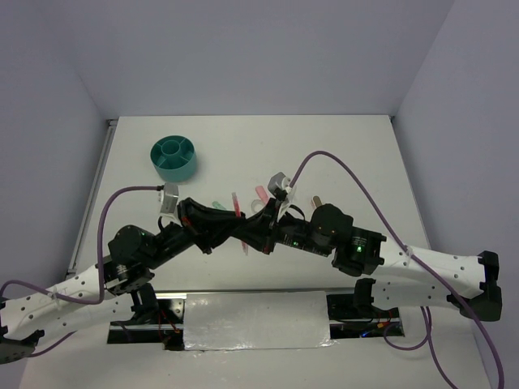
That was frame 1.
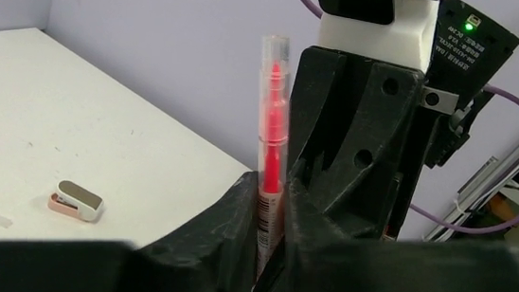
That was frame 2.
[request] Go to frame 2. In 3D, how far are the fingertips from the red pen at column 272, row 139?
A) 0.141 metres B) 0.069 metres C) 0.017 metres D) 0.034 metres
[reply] D)
